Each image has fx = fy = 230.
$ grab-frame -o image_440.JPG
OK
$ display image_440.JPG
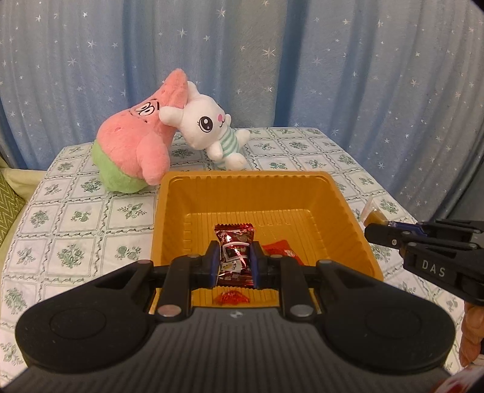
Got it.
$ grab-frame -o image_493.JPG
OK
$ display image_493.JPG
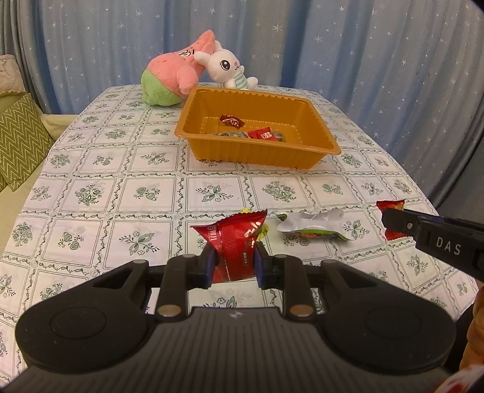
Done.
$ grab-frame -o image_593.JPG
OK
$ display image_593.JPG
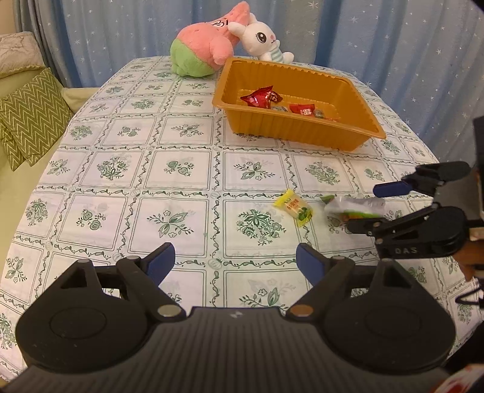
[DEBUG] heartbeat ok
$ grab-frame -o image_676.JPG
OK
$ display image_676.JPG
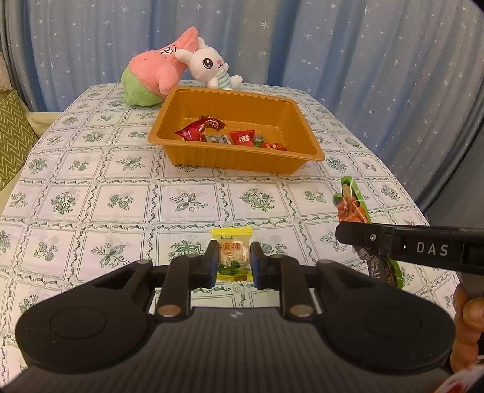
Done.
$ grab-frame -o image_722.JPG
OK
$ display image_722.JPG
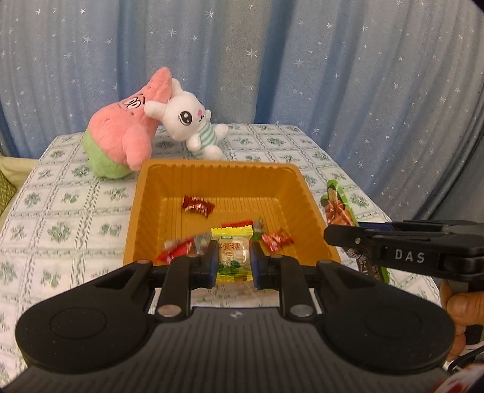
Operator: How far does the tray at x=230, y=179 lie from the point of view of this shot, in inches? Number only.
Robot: 15.2
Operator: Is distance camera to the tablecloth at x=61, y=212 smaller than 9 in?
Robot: no
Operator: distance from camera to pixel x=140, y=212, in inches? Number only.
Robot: 11.0
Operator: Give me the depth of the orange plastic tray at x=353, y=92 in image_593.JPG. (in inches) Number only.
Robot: 14.7
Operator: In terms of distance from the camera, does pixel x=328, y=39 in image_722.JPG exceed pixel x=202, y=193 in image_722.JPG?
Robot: yes
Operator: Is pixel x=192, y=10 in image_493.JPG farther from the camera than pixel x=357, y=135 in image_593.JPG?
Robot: yes
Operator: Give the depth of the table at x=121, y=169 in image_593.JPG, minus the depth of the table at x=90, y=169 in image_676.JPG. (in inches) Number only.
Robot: -1.7
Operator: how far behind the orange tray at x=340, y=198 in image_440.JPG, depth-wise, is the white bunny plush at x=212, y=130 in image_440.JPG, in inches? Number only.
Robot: 2.8
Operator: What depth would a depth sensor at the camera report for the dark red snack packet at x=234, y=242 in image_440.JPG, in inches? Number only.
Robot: 5.8
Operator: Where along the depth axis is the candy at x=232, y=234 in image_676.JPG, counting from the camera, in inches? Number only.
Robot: 5.6
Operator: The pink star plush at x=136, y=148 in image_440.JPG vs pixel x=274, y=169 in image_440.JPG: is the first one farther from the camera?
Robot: no
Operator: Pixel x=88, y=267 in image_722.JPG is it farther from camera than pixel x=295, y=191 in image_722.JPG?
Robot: no
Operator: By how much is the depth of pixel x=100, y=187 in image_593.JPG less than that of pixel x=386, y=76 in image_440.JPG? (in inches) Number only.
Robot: 12.3
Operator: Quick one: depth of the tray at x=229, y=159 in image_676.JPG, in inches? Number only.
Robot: 13.7
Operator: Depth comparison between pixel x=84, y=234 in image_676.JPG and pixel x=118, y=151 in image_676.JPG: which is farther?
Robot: pixel x=118, y=151 in image_676.JPG
